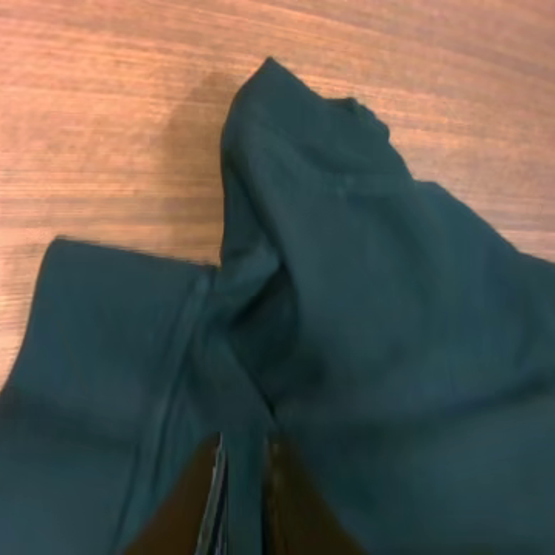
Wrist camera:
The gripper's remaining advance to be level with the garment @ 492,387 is 16 centimeters.
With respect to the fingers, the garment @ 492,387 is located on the right.
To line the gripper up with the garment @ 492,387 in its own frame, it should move 14 centimeters right and 11 centimeters down.
